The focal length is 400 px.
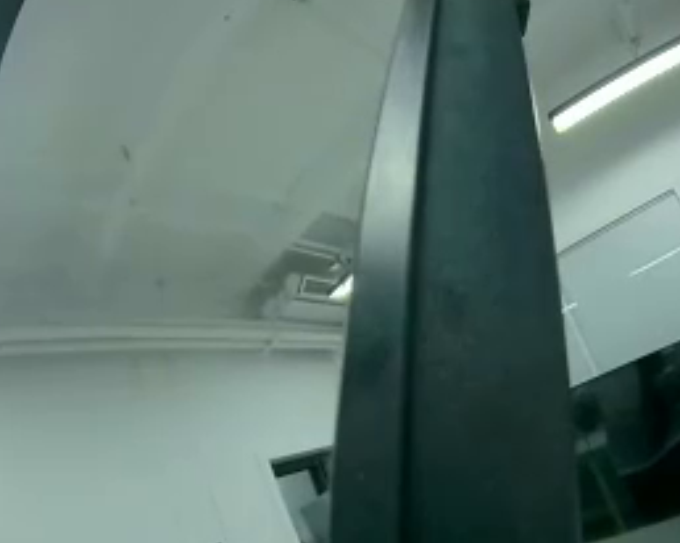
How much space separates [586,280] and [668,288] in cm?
66.9

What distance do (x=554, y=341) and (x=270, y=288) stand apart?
4.304 m

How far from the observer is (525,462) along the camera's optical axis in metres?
0.050

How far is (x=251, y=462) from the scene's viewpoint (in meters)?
3.431

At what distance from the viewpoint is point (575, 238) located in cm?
301.8

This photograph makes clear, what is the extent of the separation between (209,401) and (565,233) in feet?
11.370

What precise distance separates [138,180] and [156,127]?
0.407 meters

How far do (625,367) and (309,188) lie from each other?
3189 millimetres

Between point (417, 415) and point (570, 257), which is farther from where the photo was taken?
point (570, 257)

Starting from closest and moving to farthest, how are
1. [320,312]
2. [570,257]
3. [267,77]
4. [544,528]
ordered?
[544,528], [267,77], [570,257], [320,312]

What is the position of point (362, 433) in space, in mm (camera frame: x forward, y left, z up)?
(59, -3, -25)

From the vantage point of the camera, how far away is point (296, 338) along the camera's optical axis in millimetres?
4089

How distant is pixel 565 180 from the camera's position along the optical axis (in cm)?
320.4

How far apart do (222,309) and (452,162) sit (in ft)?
13.784

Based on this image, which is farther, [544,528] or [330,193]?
[330,193]

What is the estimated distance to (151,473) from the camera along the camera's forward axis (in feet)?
9.704

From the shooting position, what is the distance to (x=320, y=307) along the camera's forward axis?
13.842 ft

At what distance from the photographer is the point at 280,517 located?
321.7 centimetres

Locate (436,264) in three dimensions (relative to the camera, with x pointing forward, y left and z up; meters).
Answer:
(0.071, -0.017, 0.002)

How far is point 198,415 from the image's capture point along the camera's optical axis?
3.472 m

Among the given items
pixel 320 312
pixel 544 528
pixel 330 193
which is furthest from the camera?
pixel 320 312

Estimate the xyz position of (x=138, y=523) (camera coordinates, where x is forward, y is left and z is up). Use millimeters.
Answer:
(2664, 1671, -1741)

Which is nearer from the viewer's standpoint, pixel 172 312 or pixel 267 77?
pixel 267 77
